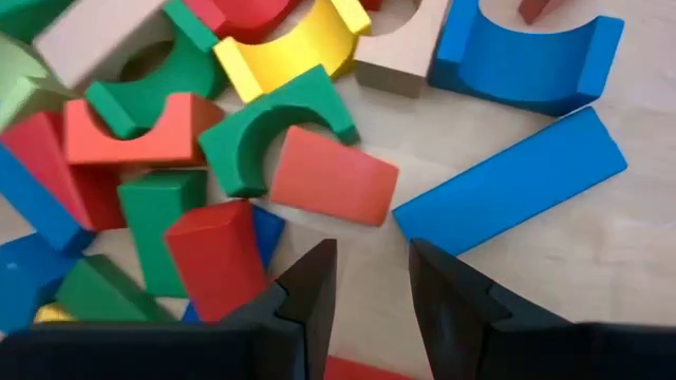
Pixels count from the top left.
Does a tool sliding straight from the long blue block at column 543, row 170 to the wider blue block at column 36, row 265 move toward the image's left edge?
Yes
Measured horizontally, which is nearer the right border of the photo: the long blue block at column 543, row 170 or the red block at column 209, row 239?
The long blue block
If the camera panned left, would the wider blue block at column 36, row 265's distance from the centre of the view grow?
No
